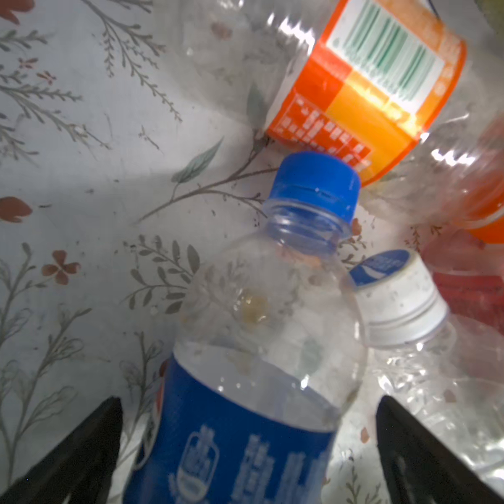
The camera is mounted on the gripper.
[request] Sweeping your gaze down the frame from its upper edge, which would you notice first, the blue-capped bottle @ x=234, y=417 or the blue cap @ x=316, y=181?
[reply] the blue cap
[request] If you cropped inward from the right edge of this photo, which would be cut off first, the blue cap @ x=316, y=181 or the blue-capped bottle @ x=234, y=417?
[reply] the blue cap
